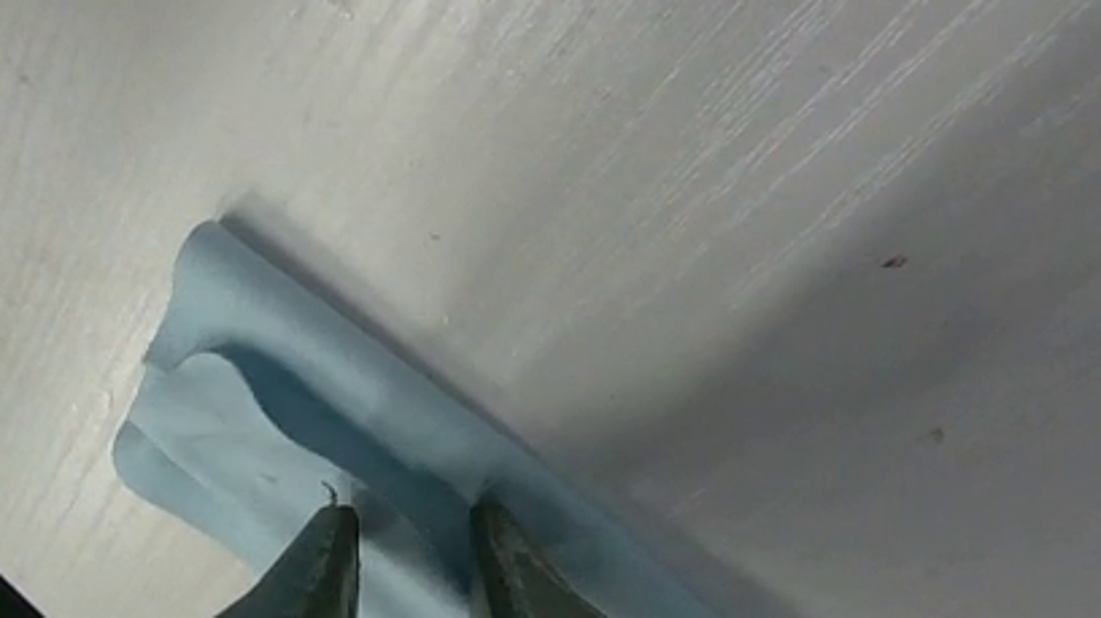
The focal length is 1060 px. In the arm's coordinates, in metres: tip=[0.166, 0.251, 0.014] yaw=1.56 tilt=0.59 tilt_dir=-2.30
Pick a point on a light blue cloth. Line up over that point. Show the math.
Light blue cloth: at (273, 408)
Going straight down, the gripper lands at: (418, 518)
Offset right in the picture: about -0.023 m
Offset up in the picture: about 0.013 m
Picture right, in the arm's axes = (cos(yaw), sin(yaw)) = (cos(1.56), sin(1.56)) = (0.011, 1.000)
Picture up, in the arm's axes = (-sin(yaw), cos(yaw)) = (-1.000, 0.011)
Move = offset right * picture right + offset up * picture up = -0.023 * (0.011, 1.000) + 0.013 * (-1.000, 0.011) = (-0.013, -0.023) m
New position = tip + move = (0.166, 0.251) + (-0.013, -0.023) = (0.153, 0.228) m
Distance to move = sqrt((-0.013)^2 + (-0.023)^2) = 0.026 m
Already lined up (within 0.02 m)? 0.026 >= 0.02, so no
